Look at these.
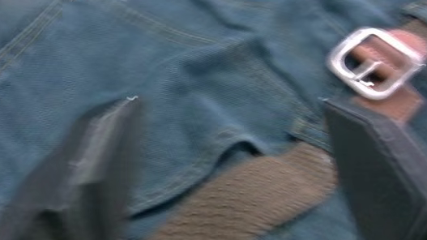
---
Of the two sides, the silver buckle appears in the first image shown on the right.
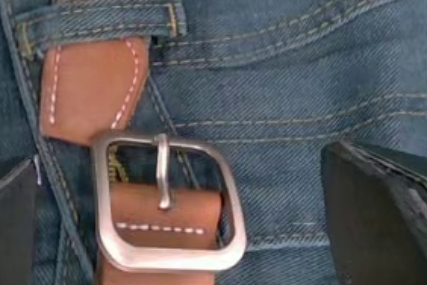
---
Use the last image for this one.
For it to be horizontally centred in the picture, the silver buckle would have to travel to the right.
